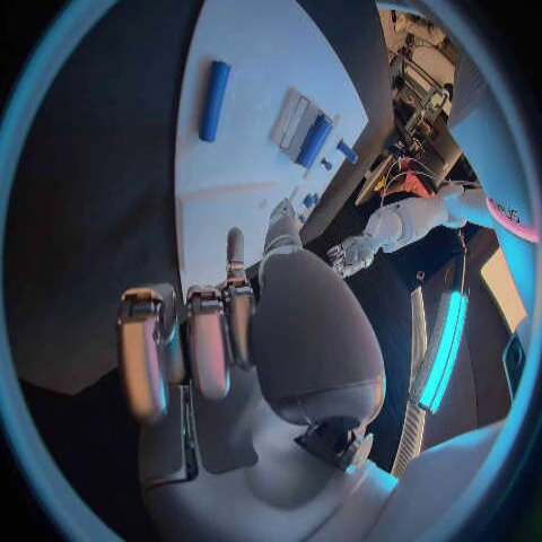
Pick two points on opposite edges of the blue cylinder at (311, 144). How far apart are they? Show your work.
Real size ≈ 6.1 cm
Edges: (301, 164), (327, 117)
Size in the image = sqrt((327 - 301)^2 + (164 - 117)^2) = 54 px
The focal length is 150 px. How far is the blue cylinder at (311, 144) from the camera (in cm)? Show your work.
Depth = focal length * real size / size in the image = 150 * 6.1 / 54 = 16.9 cm
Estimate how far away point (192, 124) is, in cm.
8.9
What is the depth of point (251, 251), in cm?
34.1
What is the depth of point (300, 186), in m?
0.278
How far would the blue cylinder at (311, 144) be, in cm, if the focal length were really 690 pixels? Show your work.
Depth = focal length * real size / size in the image = 690 * 6.1 / 54 = 77.9 cm
